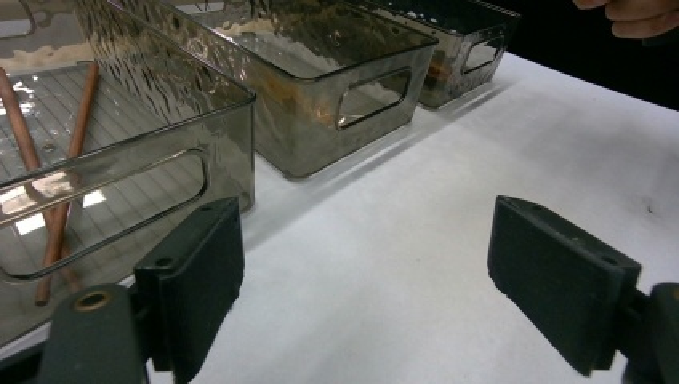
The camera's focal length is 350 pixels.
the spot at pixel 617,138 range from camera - 367 mm
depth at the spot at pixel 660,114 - 433 mm
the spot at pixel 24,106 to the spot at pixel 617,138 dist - 548 mm
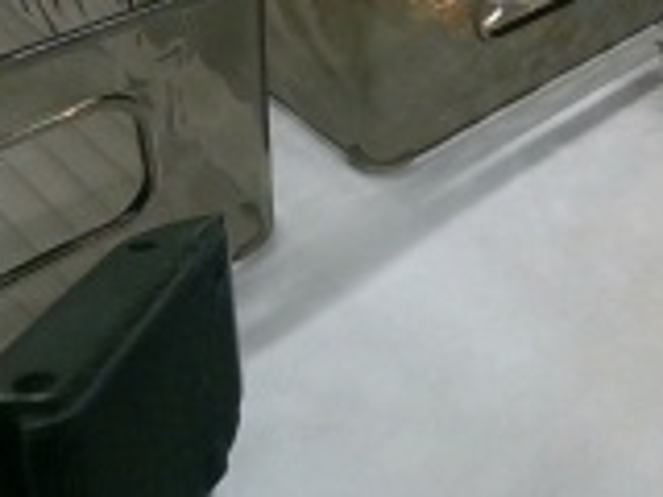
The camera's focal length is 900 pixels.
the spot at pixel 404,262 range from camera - 229 mm
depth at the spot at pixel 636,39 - 303 mm
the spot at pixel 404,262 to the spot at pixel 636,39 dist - 139 mm
